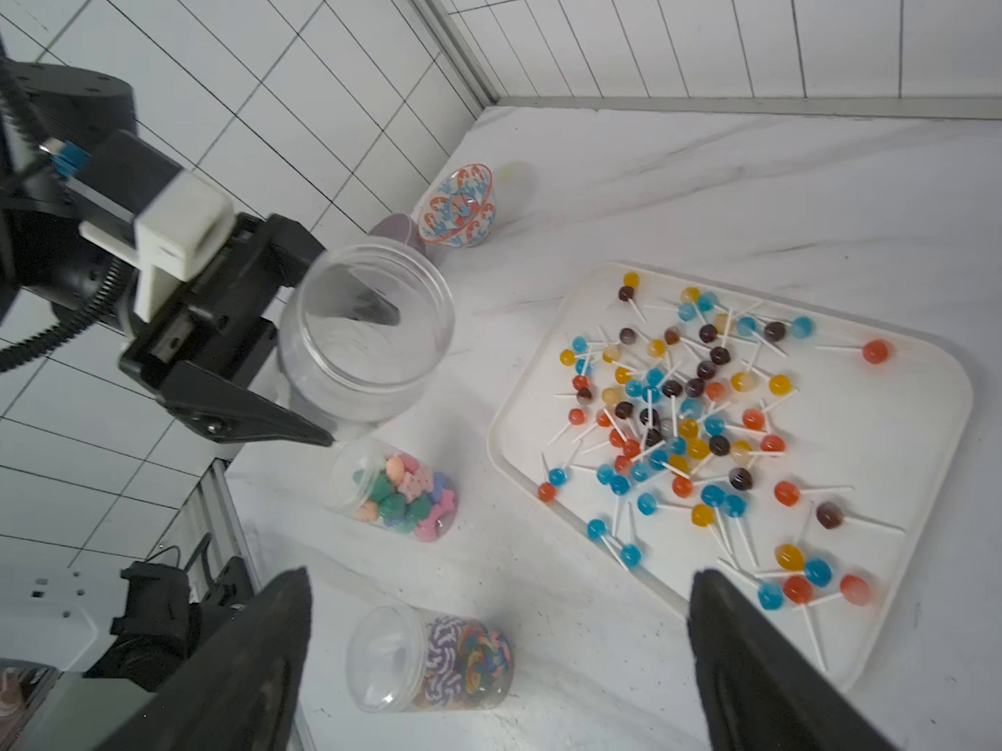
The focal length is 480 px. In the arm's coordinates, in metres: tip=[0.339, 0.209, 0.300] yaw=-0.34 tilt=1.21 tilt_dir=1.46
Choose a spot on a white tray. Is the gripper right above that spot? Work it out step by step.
White tray: pixel (930, 429)
Going straight down, the gripper lands at: (745, 694)
Offset right in the picture ≈ 0.143 m
Offset up in the picture ≈ 0.117 m
Picture right, in the arm's axes = (cos(yaw), sin(yaw)) = (cos(-0.34), sin(-0.34)) = (0.943, -0.333)
Picture up, in the arm's axes = (-sin(yaw), cos(yaw)) = (0.333, 0.943)
Move = offset right * picture right + offset up * picture up = 0.143 * (0.943, -0.333) + 0.117 * (0.333, 0.943) = (0.174, 0.063) m
New position = tip + move = (0.339, 0.209) + (0.174, 0.063) = (0.513, 0.272) m
Distance to move = sqrt(0.174^2 + 0.063^2) = 0.185 m
Lined up (within 0.02 m)? 0.185 >= 0.02, so no
